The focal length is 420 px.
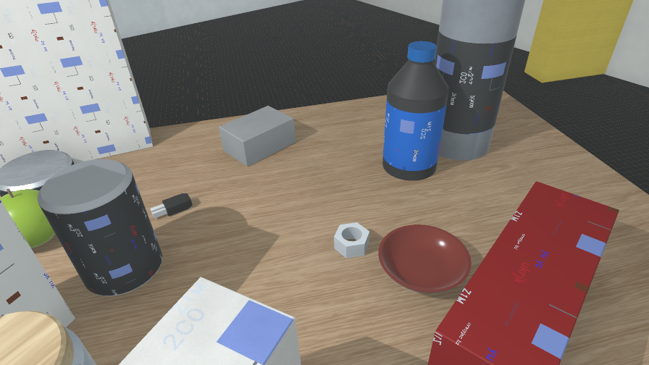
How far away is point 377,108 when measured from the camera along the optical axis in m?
0.68

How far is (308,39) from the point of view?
2777 mm

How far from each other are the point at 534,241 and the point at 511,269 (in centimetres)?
4.1

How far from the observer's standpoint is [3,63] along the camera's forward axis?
0.48m

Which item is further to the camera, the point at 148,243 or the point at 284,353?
the point at 148,243

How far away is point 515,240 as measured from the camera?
13.53 inches

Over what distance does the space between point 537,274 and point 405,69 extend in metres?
0.26

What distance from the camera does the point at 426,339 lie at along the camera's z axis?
352 mm

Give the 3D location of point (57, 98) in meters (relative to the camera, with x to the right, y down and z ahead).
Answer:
(-0.331, -0.105, 0.525)

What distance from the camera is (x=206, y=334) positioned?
227mm

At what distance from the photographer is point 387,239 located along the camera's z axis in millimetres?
420

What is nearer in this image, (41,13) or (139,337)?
(139,337)

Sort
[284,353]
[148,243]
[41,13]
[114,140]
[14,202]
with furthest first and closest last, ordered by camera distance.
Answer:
1. [114,140]
2. [41,13]
3. [14,202]
4. [148,243]
5. [284,353]

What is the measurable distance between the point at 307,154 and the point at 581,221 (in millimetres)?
336

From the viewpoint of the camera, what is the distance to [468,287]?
307mm

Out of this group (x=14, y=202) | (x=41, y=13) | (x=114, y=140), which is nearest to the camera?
(x=14, y=202)

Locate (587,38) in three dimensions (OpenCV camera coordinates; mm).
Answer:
(1273, -699, 2047)

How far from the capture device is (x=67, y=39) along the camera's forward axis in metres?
0.49

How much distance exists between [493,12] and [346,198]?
25.6cm

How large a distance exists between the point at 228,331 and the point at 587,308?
318mm

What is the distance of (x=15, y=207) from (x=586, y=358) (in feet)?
1.74

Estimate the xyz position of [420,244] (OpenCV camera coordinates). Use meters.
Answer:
(0.098, 0.063, 0.431)

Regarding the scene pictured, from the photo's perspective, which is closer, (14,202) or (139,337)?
(139,337)
